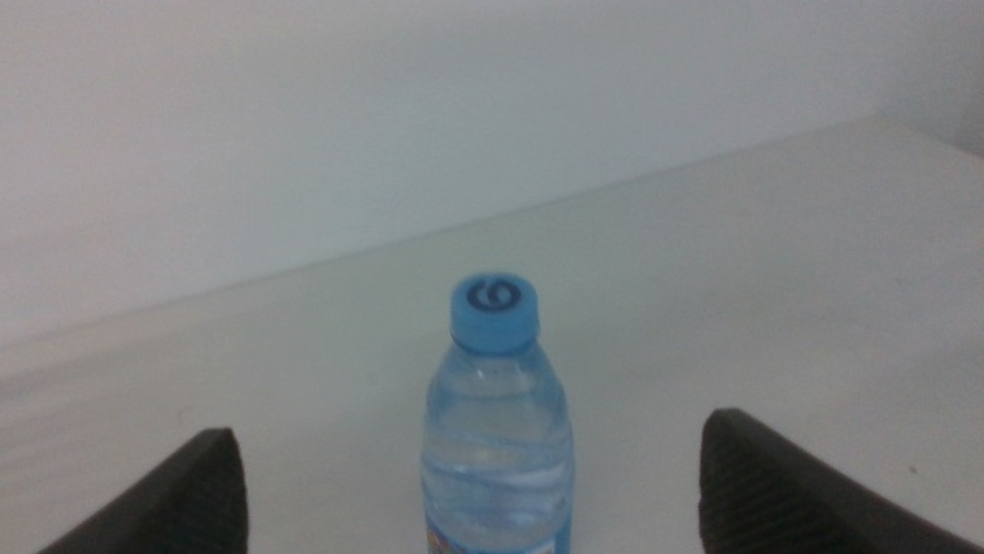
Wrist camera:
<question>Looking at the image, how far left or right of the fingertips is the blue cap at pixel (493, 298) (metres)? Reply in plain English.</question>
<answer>The horizontal offset in the image from the tool tip to the blue cap at pixel (493, 298) is 0.011 metres to the right.</answer>
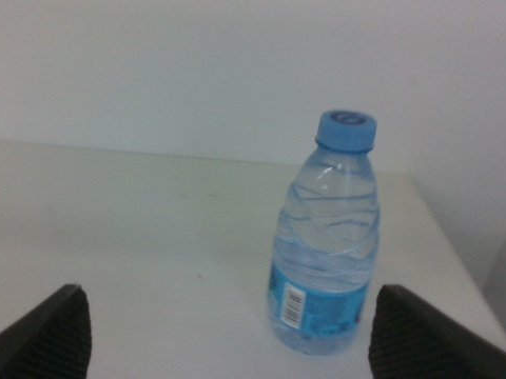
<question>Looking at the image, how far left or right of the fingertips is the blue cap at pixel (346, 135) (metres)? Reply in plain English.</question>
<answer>The horizontal offset in the image from the tool tip to the blue cap at pixel (346, 135) is 0.066 metres to the right.</answer>
